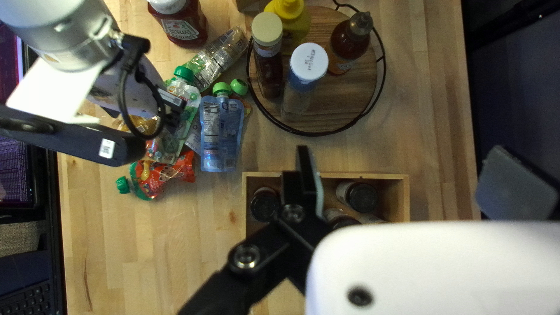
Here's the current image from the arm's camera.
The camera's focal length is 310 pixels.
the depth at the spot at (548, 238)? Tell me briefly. The spot at (548, 238) is at a depth of 0.082 meters.
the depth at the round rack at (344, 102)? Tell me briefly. The round rack at (344, 102) is at a depth of 0.542 meters.
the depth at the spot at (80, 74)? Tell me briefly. The spot at (80, 74) is at a depth of 0.292 meters.
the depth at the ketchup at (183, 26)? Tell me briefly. The ketchup at (183, 26) is at a depth of 0.475 meters.
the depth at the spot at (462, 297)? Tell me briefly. The spot at (462, 297) is at a depth of 0.065 meters.
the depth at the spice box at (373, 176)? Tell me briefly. The spice box at (373, 176) is at a depth of 0.463 meters.
